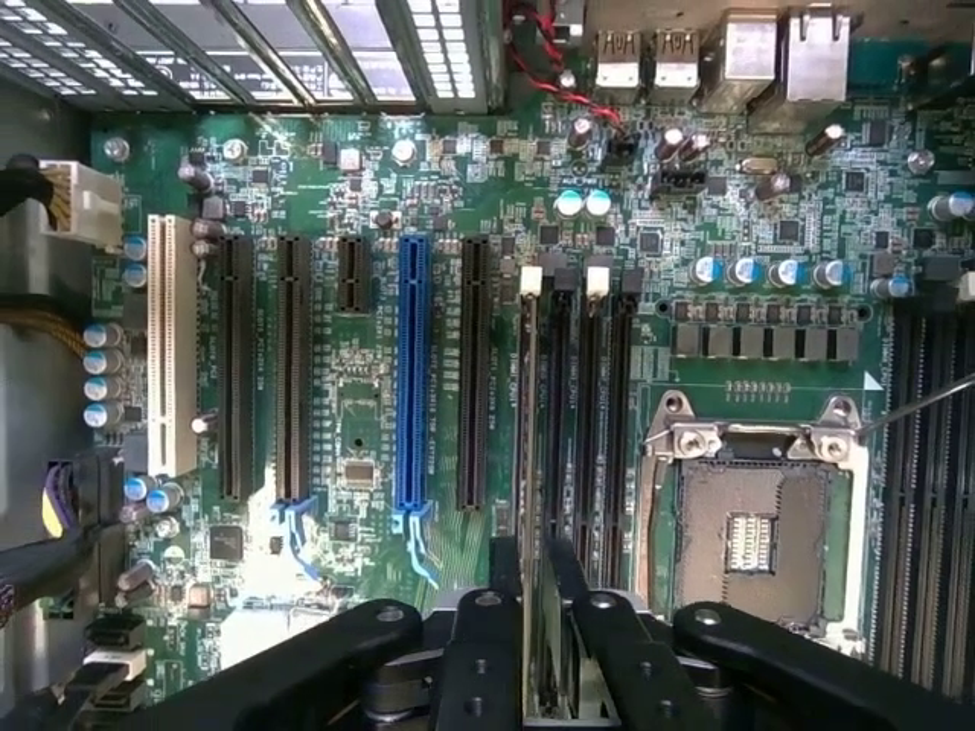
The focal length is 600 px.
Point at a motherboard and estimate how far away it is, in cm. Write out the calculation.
Pixel: (398, 323)
Edge pixels: (108, 397), (890, 347)
Span in the image = sqrt((890 - 108)**2 + (397 - 347)**2) = 784 px
Physical span ~ 26.8 cm
Depth = focal length * physical span / span in the image = 600 * 26.8 / 784 = 20.5 cm
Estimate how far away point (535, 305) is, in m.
0.20
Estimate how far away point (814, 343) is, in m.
0.20
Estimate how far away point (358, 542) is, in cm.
21.1
